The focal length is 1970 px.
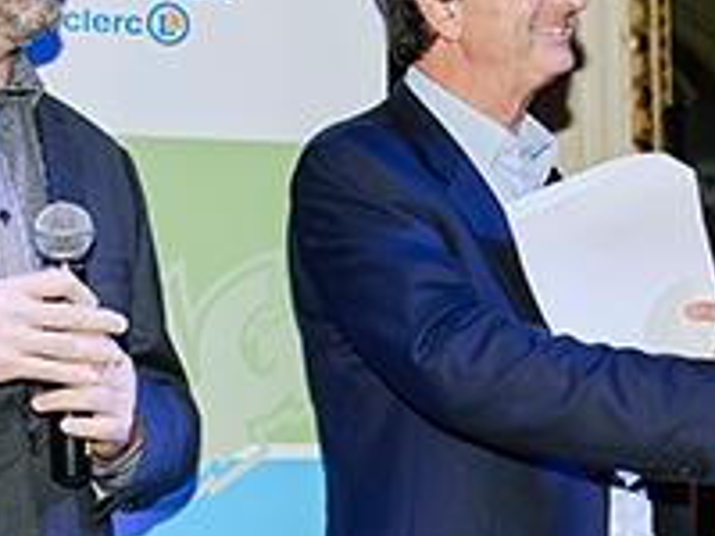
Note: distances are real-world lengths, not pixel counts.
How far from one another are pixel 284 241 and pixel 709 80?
7572 mm

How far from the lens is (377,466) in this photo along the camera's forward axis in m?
2.53

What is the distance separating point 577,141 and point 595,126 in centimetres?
5

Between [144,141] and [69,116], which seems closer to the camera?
[69,116]

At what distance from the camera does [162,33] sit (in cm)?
312

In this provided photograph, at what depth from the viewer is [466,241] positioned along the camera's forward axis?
2.53 m

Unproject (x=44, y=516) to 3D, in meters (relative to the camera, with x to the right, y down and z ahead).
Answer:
(-0.35, 0.28, 2.30)

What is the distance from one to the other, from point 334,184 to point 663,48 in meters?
1.76

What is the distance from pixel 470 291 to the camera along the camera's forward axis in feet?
8.02

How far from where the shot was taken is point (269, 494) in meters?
3.09

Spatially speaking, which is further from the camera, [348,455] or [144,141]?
[144,141]

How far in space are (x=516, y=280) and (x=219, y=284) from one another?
27.2 inches

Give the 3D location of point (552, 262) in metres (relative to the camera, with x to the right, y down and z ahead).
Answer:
(0.25, -0.01, 2.57)

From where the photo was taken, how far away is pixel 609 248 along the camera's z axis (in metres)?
2.57

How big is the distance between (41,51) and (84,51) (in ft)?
0.22

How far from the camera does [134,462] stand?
2369 millimetres

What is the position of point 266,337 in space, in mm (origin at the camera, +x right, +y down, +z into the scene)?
(-141, 109, 3131)

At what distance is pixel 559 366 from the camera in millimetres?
2366

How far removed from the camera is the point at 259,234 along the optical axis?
3.14 metres

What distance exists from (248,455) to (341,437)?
52 cm
